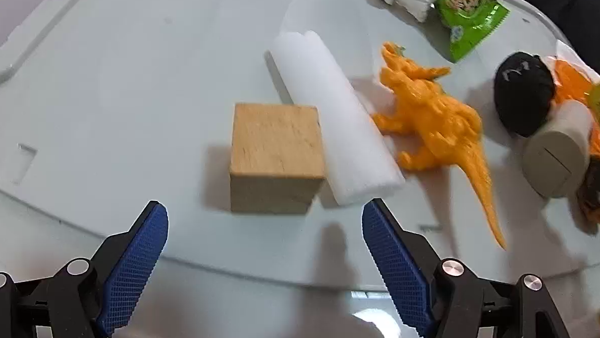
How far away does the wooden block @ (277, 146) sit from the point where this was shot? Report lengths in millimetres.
About 117 millimetres
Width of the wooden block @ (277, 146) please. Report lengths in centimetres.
About 3 centimetres
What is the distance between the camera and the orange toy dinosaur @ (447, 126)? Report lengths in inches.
About 5 inches
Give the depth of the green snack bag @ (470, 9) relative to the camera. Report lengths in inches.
About 8 inches
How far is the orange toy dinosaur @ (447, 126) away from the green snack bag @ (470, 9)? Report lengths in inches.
About 6 inches
